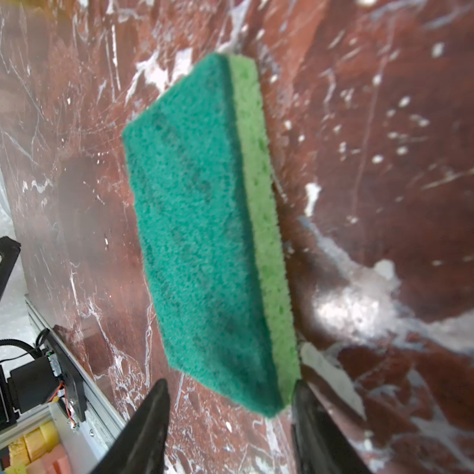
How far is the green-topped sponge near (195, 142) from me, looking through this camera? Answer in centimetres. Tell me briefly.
The green-topped sponge near (195, 142) lies at roughly 9.2 centimetres from the camera.
